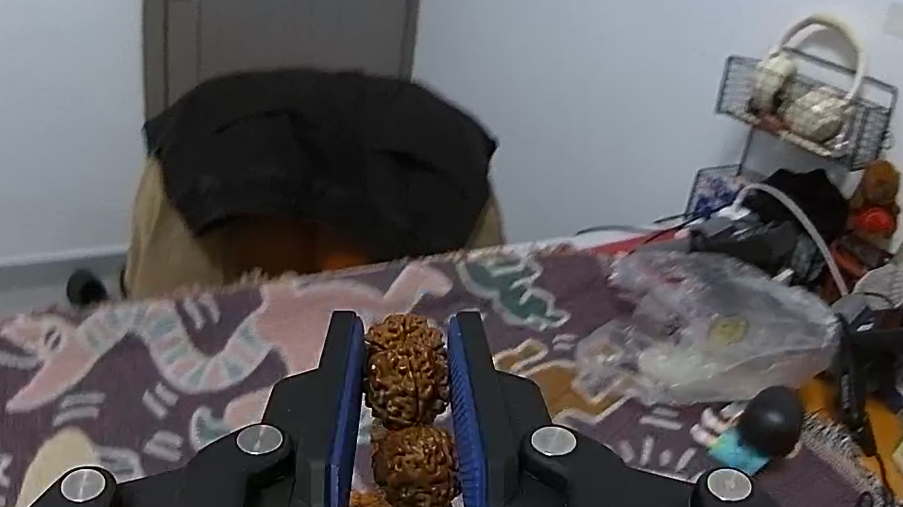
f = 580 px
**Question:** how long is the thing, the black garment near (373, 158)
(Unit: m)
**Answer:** roughly 0.480m

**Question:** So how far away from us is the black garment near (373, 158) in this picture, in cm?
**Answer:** roughly 78.2cm

